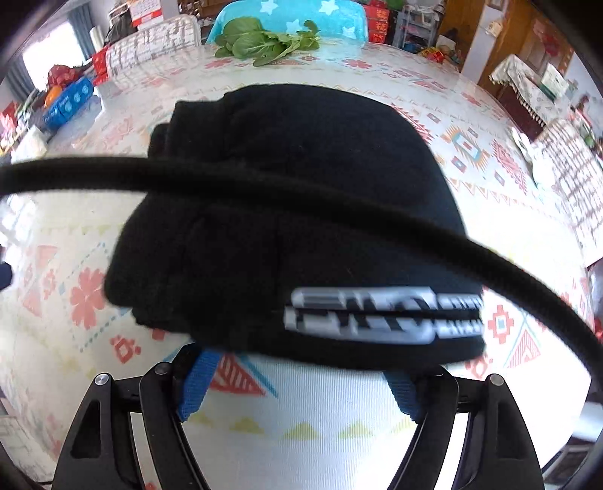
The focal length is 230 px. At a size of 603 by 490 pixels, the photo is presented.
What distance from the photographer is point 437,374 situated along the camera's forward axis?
2.62 inches

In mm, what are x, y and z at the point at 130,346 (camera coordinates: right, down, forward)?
(-109, 57, 112)

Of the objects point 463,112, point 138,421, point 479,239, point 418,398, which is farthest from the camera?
point 463,112

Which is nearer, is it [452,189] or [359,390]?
[359,390]

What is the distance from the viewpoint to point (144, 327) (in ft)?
0.383

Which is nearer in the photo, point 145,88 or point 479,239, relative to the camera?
point 479,239

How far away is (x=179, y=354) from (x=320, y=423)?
82 millimetres

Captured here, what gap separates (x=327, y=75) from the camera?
0.243 metres

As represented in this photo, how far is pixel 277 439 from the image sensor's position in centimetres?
9.7

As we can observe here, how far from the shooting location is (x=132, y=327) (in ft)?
0.385

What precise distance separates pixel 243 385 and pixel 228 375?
1.0 centimetres

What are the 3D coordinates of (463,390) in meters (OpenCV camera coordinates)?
(0.060, 0.048, 0.057)

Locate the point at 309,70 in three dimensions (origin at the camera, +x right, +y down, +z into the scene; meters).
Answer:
(0.016, -0.268, 0.248)

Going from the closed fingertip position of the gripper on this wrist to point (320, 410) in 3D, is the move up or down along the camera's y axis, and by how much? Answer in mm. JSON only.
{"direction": "down", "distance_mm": 46}

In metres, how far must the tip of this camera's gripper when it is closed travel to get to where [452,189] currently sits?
0.173

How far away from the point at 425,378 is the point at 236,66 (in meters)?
0.423

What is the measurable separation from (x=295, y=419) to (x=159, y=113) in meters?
0.340

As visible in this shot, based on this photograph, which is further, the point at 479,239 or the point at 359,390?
the point at 479,239

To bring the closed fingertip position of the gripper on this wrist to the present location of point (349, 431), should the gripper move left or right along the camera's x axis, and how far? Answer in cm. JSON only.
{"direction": "right", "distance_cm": 2.7}

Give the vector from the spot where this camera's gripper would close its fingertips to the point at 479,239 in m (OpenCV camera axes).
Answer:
(0.149, -0.052, 0.018)

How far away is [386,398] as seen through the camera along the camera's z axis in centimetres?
10.7

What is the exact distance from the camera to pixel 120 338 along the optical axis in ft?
0.373

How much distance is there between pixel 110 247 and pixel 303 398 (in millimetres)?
177

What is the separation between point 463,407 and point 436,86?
1.496 feet

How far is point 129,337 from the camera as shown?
115 mm

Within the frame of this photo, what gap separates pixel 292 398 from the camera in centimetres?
10.8

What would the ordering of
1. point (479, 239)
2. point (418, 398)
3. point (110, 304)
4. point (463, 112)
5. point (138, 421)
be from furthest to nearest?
point (463, 112), point (479, 239), point (110, 304), point (138, 421), point (418, 398)
